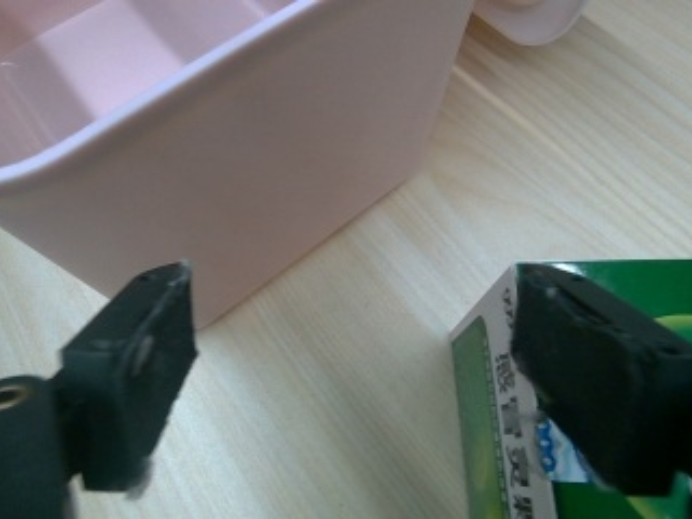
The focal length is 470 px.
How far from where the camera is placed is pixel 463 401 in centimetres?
17.8

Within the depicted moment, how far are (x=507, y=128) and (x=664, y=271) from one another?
0.427ft

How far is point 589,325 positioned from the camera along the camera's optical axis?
0.08 m

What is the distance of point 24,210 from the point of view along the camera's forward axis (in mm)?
88

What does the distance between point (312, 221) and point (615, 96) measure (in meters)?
0.18

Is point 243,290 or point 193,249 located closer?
point 193,249

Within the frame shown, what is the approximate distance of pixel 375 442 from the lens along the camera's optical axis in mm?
180

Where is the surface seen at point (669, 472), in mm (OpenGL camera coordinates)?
(46, -30, -70)

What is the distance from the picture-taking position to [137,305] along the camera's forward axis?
2.87 inches

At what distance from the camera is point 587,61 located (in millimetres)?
256

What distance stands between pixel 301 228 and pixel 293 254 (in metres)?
0.02

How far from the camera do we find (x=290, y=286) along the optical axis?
0.20 metres

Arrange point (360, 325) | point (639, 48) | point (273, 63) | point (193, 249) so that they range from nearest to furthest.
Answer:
point (273, 63) < point (193, 249) < point (360, 325) < point (639, 48)

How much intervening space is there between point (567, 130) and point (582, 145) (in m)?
0.01

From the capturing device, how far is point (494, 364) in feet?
0.47

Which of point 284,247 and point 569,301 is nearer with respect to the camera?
point 569,301

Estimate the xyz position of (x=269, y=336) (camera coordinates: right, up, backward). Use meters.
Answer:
(-0.032, -0.032, -0.195)
